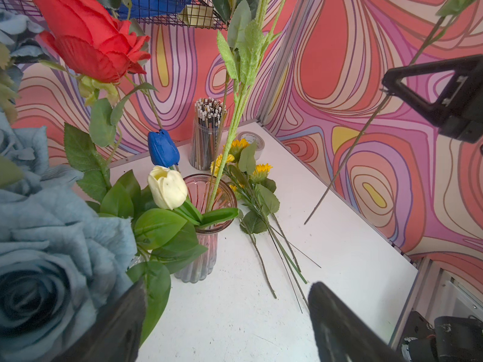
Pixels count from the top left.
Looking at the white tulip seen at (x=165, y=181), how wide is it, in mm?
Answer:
31 millimetres
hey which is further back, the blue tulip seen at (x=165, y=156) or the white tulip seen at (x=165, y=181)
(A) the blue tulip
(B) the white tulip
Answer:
(A)
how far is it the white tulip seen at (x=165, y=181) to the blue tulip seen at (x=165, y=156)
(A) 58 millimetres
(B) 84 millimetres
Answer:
(A)
